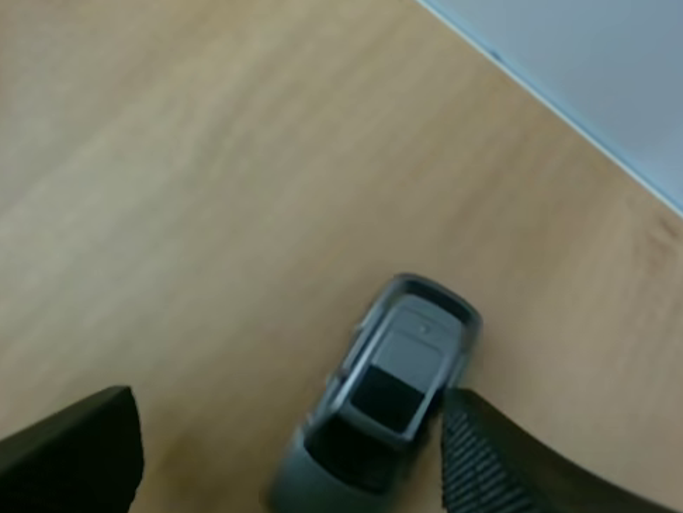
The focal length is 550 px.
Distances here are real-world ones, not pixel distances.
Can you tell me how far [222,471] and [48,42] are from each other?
125 millimetres

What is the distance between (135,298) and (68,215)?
2.8cm

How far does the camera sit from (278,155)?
0.493ft

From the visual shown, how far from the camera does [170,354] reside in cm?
13.5

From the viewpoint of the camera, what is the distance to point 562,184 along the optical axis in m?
0.156

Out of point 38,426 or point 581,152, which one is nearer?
point 38,426

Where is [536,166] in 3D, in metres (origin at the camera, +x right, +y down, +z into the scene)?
(0.056, -0.026, 0.157)

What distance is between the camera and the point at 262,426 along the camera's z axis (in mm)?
133

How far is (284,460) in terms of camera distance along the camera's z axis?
0.122 m

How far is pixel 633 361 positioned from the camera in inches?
5.71

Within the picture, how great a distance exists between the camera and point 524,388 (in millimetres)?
141

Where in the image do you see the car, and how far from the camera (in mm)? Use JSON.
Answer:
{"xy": [377, 409], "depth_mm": 117}

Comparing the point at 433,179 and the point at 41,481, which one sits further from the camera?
the point at 433,179

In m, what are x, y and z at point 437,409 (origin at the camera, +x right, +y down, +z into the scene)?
(0.021, 0.034, 0.119)

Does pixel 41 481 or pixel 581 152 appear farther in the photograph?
pixel 581 152

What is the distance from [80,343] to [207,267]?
0.116ft

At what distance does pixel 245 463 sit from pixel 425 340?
53 mm

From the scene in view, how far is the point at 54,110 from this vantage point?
0.148 m
